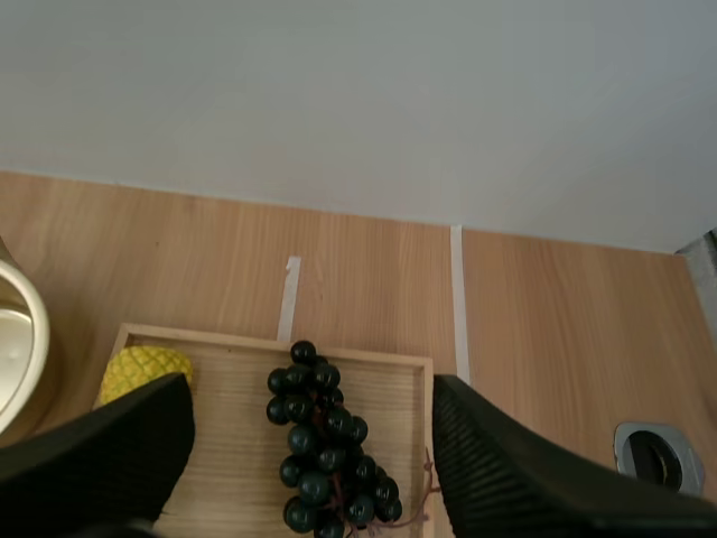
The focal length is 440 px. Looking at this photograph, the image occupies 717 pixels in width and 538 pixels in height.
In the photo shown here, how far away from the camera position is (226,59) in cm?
29.7

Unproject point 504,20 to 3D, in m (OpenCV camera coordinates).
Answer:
(0.087, -0.154, 0.262)

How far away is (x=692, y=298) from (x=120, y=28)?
581 mm

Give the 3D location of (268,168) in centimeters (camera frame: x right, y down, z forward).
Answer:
(-8.6, -9.7, 40.1)

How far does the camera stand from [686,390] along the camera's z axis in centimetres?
41.7

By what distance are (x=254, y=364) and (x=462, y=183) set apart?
247 millimetres

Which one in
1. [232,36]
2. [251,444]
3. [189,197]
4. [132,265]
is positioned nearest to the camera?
[232,36]

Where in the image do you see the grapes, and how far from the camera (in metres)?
(328,457), 0.296 metres

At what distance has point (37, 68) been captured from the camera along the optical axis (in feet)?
1.02

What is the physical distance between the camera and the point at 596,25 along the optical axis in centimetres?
26.2

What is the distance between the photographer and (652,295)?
462mm

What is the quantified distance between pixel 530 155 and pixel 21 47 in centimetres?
38.7

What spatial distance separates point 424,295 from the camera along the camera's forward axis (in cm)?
42.6

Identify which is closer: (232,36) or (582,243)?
(232,36)

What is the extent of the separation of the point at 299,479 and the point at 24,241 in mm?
335

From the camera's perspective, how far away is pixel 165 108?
33.9 centimetres

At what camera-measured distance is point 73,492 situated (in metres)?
0.07
